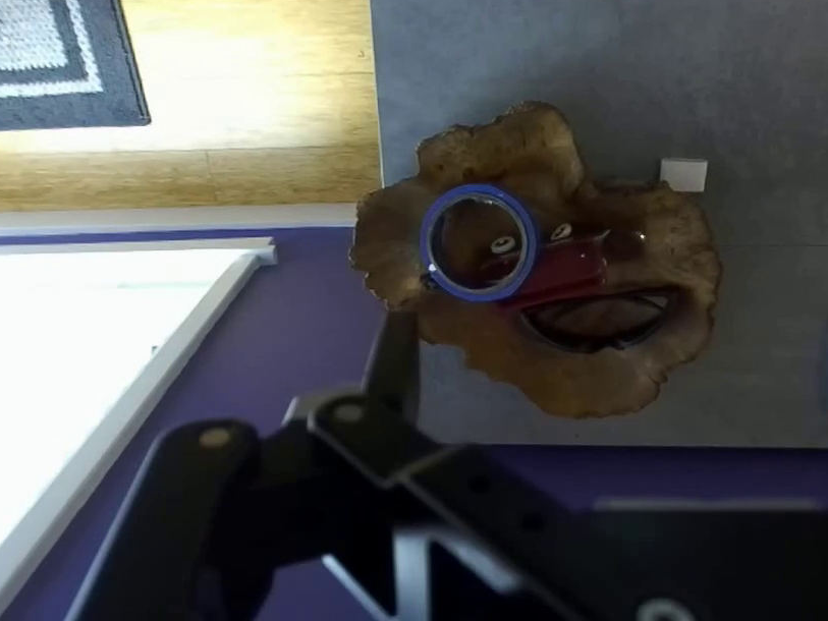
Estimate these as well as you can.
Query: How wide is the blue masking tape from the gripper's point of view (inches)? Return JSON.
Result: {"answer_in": 3.8}
